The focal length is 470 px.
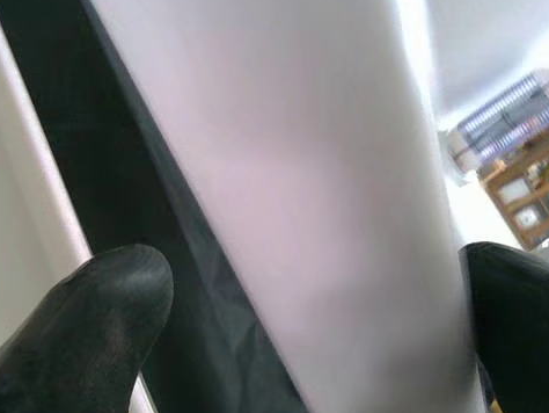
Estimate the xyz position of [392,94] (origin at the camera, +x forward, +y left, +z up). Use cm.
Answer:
(6.7, -1.7, 1.6)

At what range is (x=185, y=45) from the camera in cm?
6.7

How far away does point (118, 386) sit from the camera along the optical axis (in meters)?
0.074

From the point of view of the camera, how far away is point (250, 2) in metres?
0.063

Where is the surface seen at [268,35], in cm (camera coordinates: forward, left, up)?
(6.4, 0.1, 2.3)

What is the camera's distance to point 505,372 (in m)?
0.076

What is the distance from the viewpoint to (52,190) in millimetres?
251

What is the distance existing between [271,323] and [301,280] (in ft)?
0.043

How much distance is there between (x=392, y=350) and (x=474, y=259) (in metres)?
0.021

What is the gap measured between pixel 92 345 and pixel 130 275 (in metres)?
0.015

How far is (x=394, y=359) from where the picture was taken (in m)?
0.081

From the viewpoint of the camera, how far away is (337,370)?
84 millimetres

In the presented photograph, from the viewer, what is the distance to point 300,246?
76mm

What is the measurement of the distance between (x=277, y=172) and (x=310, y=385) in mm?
43

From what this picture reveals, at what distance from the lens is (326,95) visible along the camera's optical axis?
0.216 ft

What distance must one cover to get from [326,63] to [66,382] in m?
0.055

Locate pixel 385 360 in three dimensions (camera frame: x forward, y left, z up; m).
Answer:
(0.081, -0.019, -0.027)

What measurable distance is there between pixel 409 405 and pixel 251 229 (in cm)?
4.3
